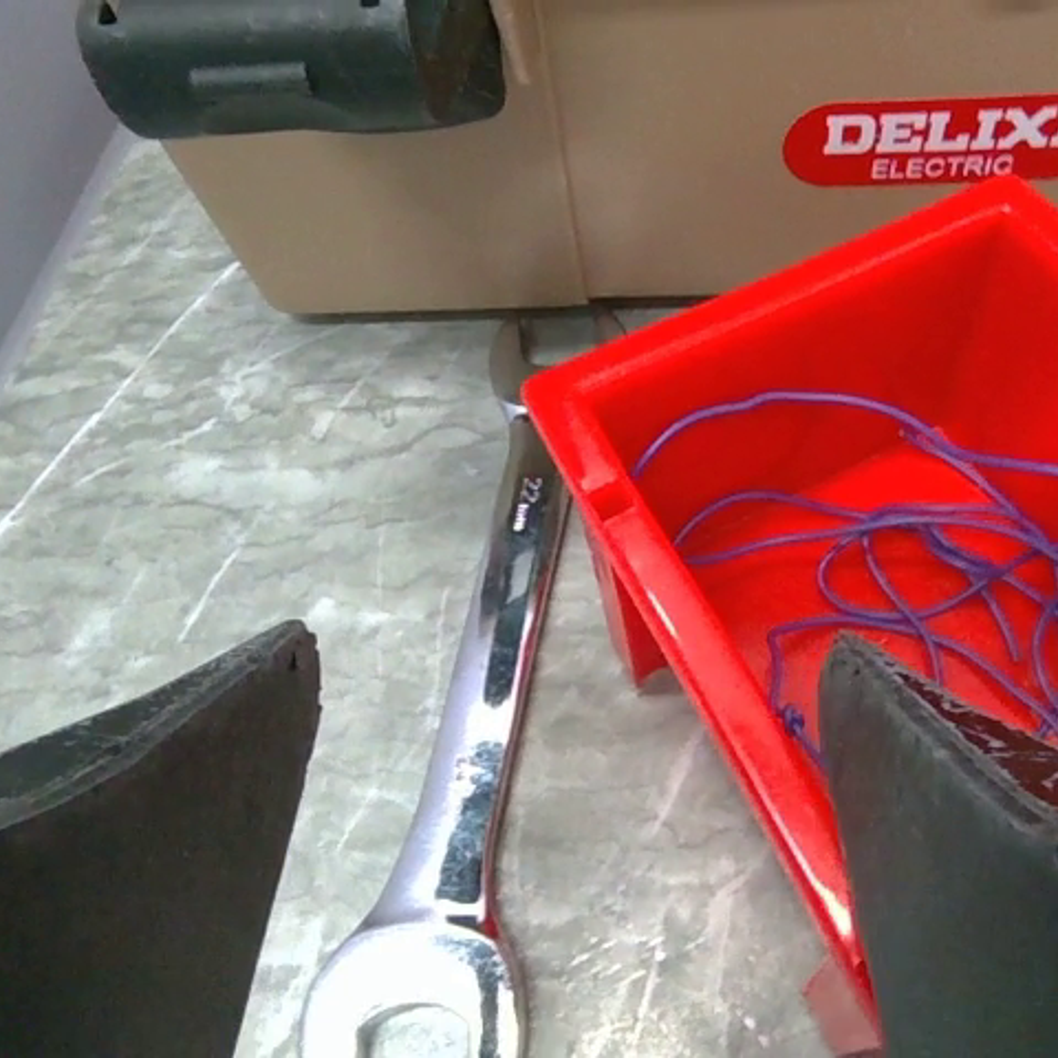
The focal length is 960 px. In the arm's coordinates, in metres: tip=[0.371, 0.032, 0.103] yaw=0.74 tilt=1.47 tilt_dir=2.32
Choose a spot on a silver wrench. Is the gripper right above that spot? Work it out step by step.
Silver wrench: pixel (424, 957)
Where the gripper would land: (619, 817)
Error right in the image ~ -0.041 m
Error up in the image ~ -0.032 m
Image right, in the arm's axes = (cos(yaw), sin(yaw)) = (cos(0.74), sin(0.74)) = (0.738, 0.674)
Image up, in the arm's axes = (-sin(yaw), cos(yaw)) = (-0.674, 0.738)
Move = error right * image right + error up * image up = -0.041 * (0.738, 0.674) + (-0.032) * (-0.674, 0.738) = (-0.009, -0.051) m
Goal = tip + move = (0.371, 0.032) + (-0.009, -0.051) = (0.362, -0.019) m
Length of the move = sqrt((-0.009)**2 + (-0.051)**2) = 0.052 m
Lined up (within 0.02 m)? 0.052 >= 0.02, so no
